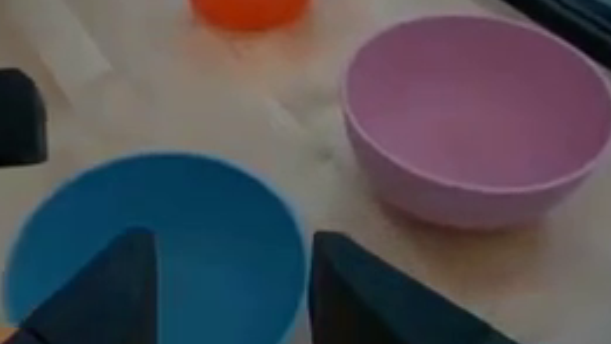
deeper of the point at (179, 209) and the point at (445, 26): The point at (445, 26)
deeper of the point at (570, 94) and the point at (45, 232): The point at (570, 94)
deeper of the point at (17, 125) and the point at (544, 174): The point at (544, 174)
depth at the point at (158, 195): 42.3 cm
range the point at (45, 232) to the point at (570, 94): 31.1 cm
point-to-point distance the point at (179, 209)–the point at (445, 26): 21.4 cm
